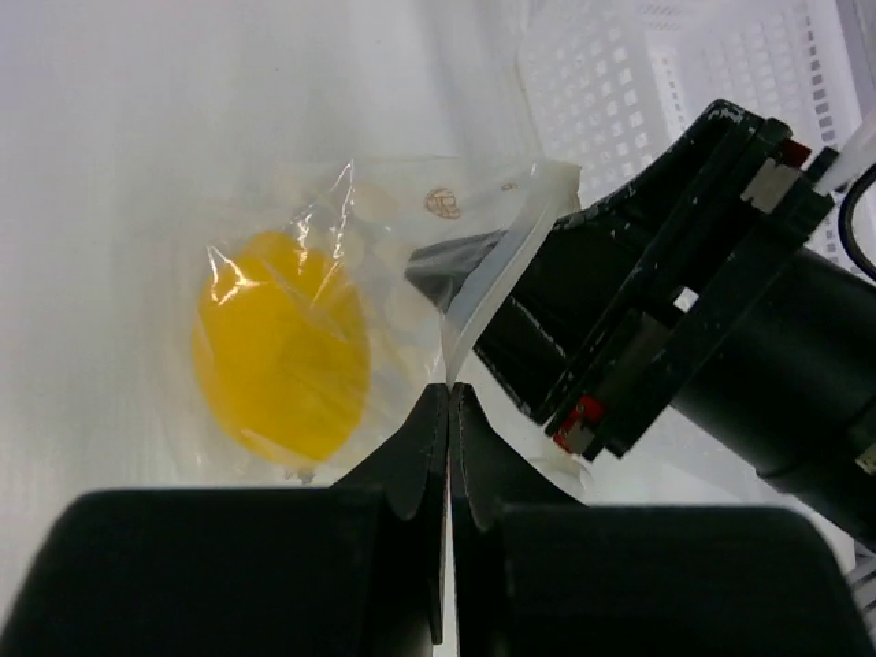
Is the width of the yellow food at pixel column 281, row 356 above 0.035 m?

yes

